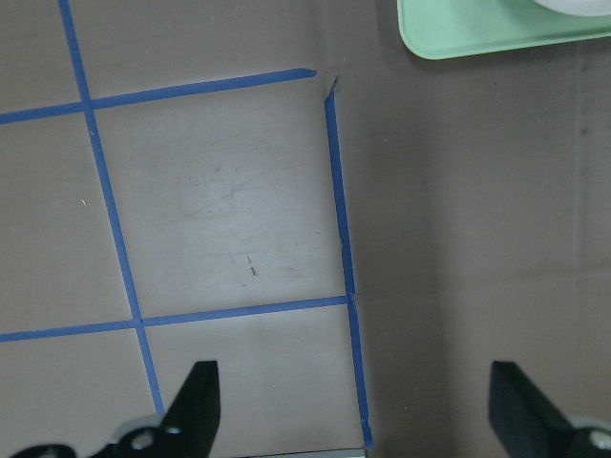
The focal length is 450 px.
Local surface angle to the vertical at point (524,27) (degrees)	90
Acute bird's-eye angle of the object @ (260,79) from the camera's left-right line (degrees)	8
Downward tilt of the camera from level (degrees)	76
